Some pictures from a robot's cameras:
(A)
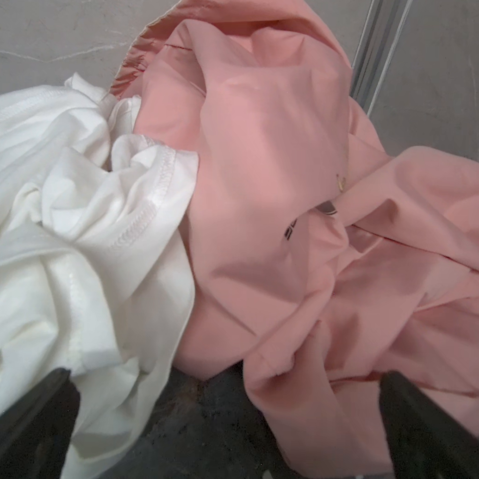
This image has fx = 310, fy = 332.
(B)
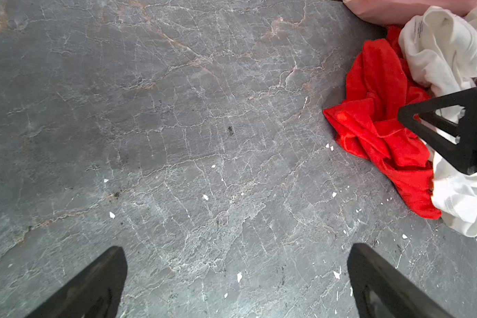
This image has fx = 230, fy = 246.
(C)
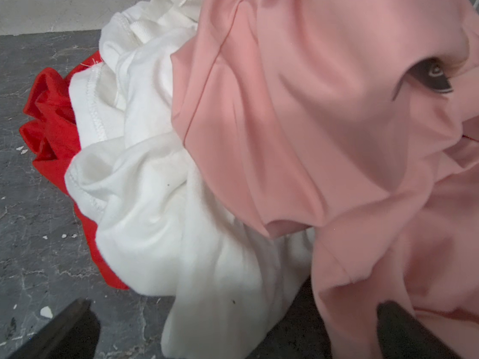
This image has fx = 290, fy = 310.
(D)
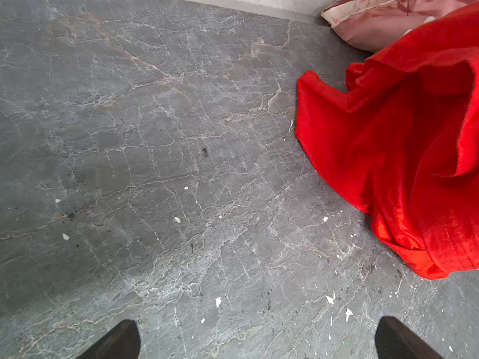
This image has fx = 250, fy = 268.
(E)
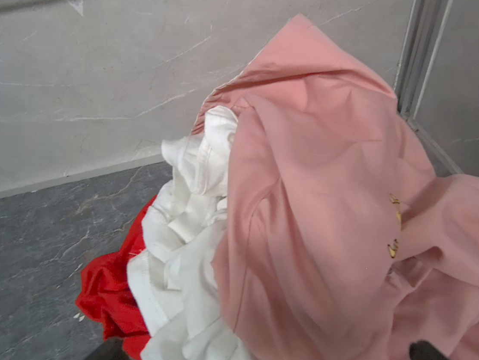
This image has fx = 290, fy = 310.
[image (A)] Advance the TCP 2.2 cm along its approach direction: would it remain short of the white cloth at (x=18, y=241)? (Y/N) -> Y
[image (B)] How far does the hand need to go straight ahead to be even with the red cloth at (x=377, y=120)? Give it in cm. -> 19.1 cm
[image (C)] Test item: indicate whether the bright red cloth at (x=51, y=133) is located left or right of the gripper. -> Left
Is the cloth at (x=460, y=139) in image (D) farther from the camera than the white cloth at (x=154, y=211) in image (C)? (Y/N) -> Y
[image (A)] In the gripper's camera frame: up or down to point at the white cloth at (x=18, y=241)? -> Up
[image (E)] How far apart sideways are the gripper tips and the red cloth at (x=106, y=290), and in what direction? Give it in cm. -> Left by 14.3 cm
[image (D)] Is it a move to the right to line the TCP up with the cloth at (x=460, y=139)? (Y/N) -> Y
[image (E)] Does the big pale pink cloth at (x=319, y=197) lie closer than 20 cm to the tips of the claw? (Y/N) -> Y
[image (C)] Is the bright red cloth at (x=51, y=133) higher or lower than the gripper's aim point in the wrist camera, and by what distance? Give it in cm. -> Up by 0.7 cm
